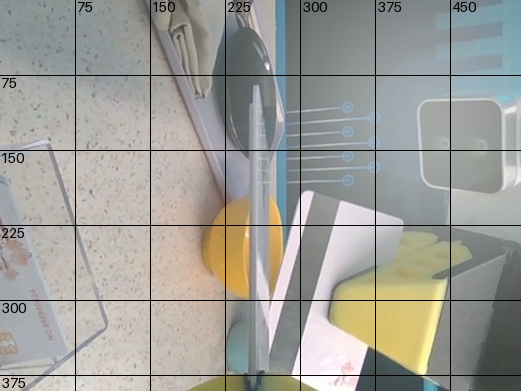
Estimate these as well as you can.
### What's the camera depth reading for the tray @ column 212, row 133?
The depth is 494 millimeters.

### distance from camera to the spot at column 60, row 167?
305 millimeters or so.

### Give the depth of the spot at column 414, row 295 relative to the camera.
The camera is 165 millimeters from the spot at column 414, row 295.

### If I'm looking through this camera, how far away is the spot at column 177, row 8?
391 millimeters or so.

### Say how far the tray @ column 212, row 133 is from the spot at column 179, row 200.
Straight line: 89 millimeters.

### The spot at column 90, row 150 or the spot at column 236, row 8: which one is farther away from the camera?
the spot at column 236, row 8

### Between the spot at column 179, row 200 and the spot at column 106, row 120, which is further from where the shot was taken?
The spot at column 179, row 200, it's more distant.

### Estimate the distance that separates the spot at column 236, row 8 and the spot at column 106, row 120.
It's about 282 millimeters.

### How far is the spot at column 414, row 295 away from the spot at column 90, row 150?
Around 249 millimeters, point to point.

